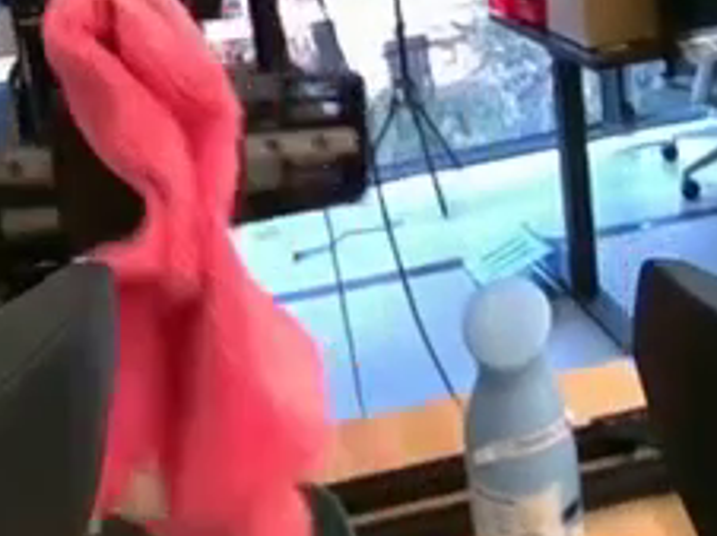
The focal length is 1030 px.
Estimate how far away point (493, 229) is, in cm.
340.2
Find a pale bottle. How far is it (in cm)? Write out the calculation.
Location: (525, 480)
Opposite edges: (471, 494), (578, 484)
Apparent size = √((578 - 471)² + (494 - 484)²) = 107 px
Real size ≈ 5.7 cm
Depth = focal length · real size / apparent size = 1030 · 5.7 / 107 = 54.9 cm
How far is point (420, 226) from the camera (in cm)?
355.4
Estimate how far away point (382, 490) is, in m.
0.778
